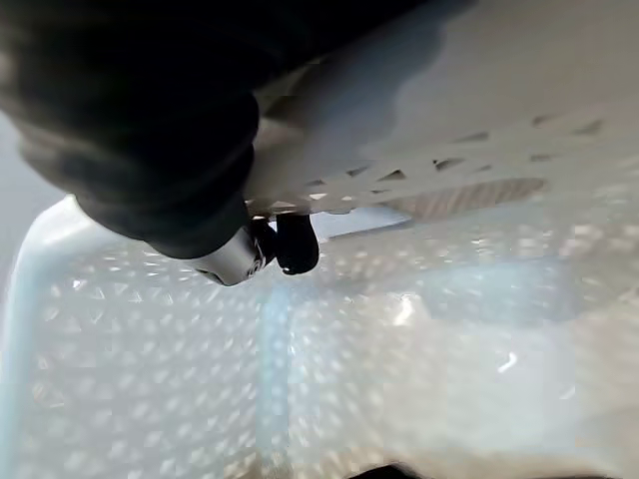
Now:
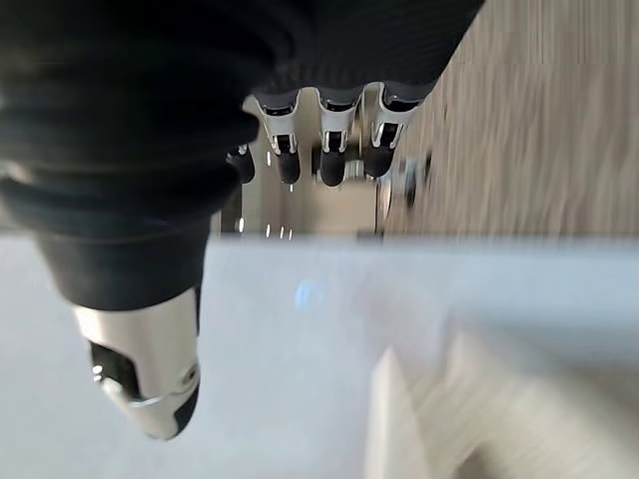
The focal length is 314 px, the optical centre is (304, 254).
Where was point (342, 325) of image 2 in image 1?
hidden
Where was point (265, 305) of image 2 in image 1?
hidden
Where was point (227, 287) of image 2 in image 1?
hidden
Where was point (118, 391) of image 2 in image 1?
moved
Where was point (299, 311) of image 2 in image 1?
hidden
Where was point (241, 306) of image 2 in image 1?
hidden
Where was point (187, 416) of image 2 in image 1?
on the gripper
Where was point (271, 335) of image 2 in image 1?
hidden
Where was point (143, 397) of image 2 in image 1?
on the gripper
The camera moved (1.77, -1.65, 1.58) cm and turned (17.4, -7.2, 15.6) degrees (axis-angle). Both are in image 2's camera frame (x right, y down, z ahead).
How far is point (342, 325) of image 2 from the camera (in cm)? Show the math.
Match in image 1: hidden, so can't triangulate
Depth by eye ≈ 58.8 cm
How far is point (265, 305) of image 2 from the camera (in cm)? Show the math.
Match in image 1: hidden, so can't triangulate
Depth by eye ≈ 62.0 cm
